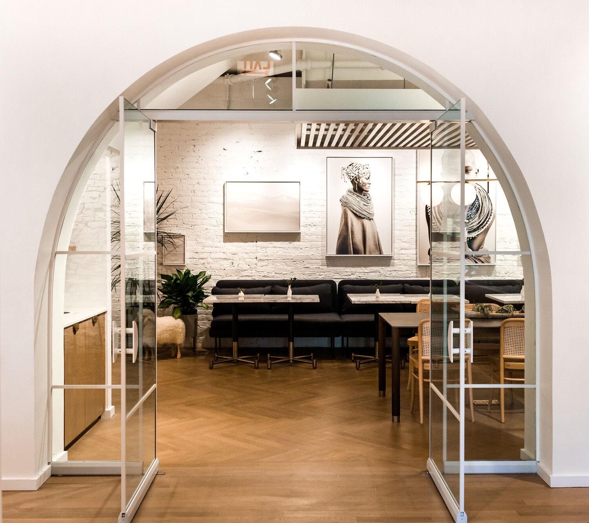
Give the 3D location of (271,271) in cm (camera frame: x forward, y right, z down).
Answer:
(886, -38, 17)

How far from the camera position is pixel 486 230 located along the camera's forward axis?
3.67 m

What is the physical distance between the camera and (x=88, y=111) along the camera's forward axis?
353cm

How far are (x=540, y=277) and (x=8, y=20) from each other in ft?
12.8

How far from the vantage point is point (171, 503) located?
3396 millimetres

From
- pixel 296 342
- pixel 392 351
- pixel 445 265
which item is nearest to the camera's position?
pixel 445 265

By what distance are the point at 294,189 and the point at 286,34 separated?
514 cm

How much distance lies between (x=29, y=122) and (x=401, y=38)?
8.10ft

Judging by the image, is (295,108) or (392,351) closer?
(295,108)

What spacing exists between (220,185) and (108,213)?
485cm

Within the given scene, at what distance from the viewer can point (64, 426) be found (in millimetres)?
4012

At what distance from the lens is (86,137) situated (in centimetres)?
359

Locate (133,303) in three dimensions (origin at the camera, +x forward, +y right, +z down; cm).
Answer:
(328, -97, 25)

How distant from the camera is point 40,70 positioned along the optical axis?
11.5 feet

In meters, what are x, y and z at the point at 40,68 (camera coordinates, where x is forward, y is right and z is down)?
(3.52, -1.64, -1.25)

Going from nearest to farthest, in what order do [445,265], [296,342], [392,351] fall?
[445,265]
[392,351]
[296,342]

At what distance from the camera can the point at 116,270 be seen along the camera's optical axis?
377 cm

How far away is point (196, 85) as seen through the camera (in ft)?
12.3

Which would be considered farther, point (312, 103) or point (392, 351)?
point (392, 351)

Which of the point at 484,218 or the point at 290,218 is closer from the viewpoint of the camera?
the point at 484,218

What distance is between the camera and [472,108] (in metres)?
3.62

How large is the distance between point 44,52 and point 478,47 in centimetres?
281

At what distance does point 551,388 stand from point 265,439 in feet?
7.41
